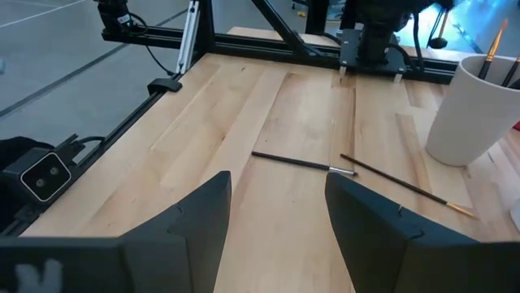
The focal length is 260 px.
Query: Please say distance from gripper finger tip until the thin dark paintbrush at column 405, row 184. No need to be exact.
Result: 28 centimeters.
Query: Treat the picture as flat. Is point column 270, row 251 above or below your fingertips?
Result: Below.
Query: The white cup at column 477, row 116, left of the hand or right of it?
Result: Right.
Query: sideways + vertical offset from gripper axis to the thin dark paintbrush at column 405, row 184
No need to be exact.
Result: Right 17 centimeters and down 10 centimeters.
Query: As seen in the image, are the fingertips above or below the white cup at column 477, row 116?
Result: Below.
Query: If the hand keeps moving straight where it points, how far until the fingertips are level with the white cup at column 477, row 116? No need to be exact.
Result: 19 centimeters.
